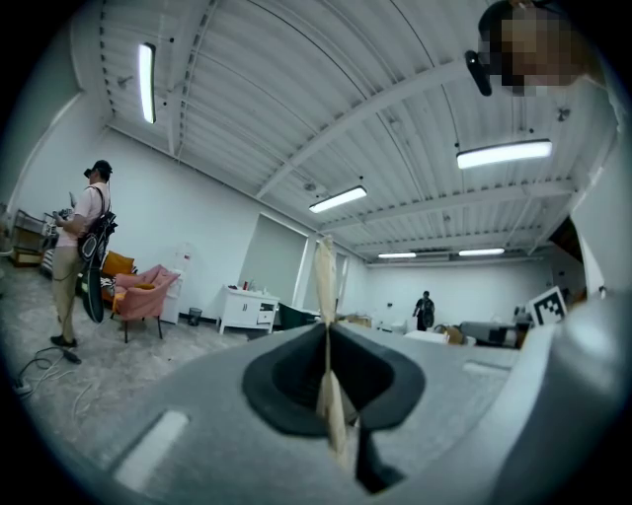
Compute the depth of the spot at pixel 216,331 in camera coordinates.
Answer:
6.5 feet
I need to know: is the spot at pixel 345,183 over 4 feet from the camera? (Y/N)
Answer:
Y
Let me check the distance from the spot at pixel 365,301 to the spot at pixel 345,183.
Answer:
15.1 feet
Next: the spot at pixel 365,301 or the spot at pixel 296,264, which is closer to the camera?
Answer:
the spot at pixel 296,264
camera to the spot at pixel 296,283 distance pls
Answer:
12.5 feet
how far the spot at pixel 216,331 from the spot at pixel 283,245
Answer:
7.6 feet
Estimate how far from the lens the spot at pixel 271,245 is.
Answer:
11.0 feet
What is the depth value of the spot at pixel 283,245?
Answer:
11.8 feet
